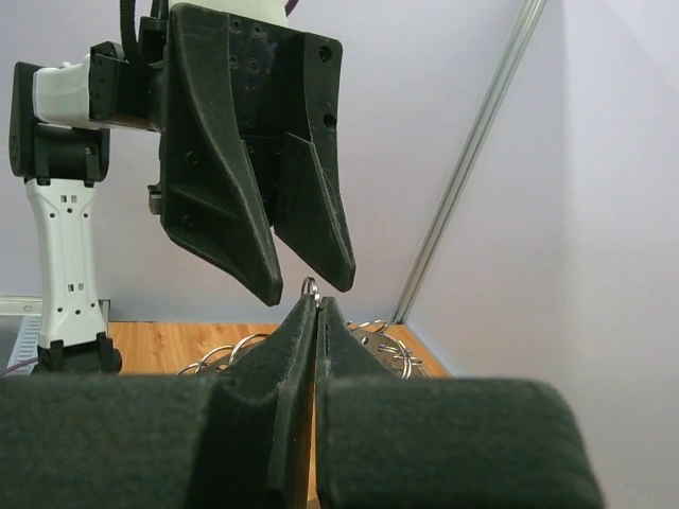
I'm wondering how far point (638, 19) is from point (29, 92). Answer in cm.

Around 93.3 centimetres.

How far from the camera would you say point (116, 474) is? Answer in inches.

Point (116, 474) sits about 1.1 inches away.

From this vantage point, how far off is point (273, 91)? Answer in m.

Maybe 0.197 metres.

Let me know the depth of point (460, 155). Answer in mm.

Roughly 1006 millimetres from the viewpoint.

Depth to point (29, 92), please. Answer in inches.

Its depth is about 17.0 inches.

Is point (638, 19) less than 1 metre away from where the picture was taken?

Yes.

